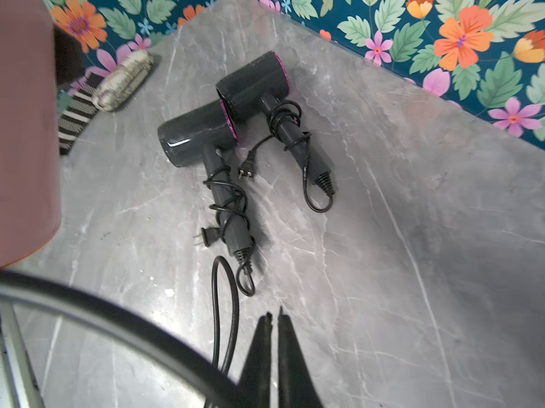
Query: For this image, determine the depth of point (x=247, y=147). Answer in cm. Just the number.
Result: 40.6
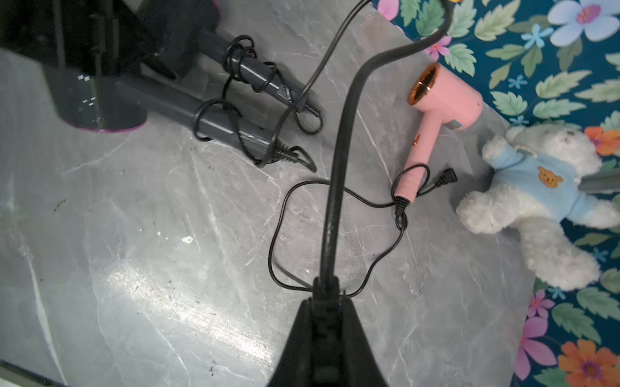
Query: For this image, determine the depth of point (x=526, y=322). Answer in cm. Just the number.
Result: 44.0
